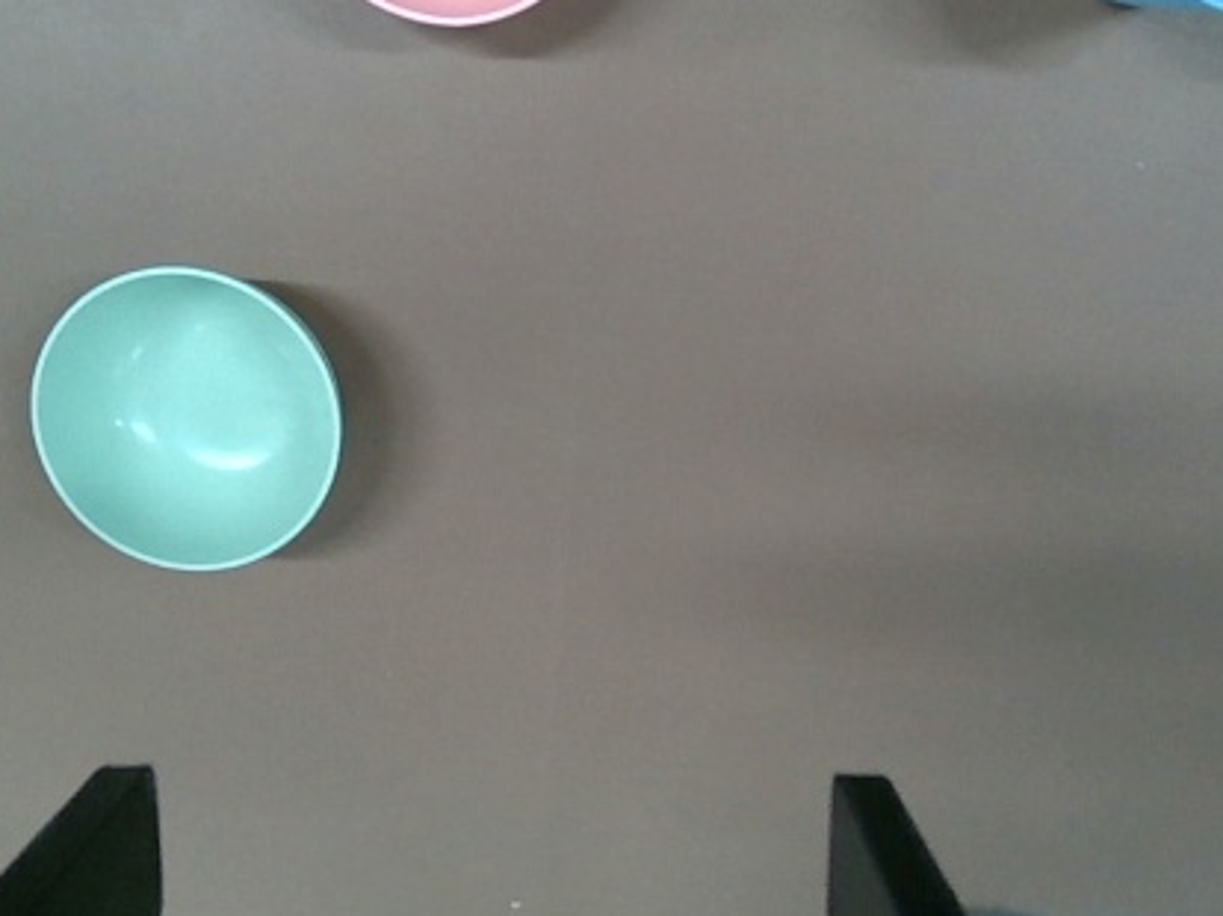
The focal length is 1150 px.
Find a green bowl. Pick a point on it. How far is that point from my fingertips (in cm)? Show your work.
Where the fingertips would meet: pixel (505, 799), depth ≈ 16.4 cm
Green bowl: pixel (181, 406), depth ≈ 54.0 cm
Forward = object depth - fingertip depth = 54.0 - 16.4 = 37.6 cm
Right of the fingertips ≈ -17.8 cm
Down from the fingertips ≈ -4.9 cm
Distance = √(forward² + right² + down²) = √(37.6² + (-17.8)² + (-4.9)²) = 41.9 cm
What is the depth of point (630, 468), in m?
0.542
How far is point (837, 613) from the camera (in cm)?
55.2
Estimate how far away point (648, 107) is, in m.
0.505
